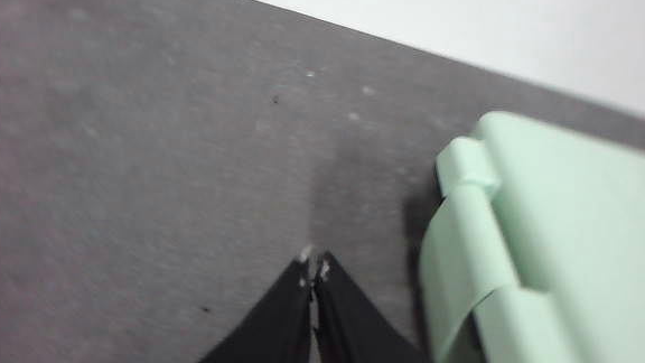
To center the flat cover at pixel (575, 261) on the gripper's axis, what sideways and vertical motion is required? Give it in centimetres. Right by 11.4 cm and down by 5.3 cm.
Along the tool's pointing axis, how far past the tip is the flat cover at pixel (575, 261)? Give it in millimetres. 77 mm.
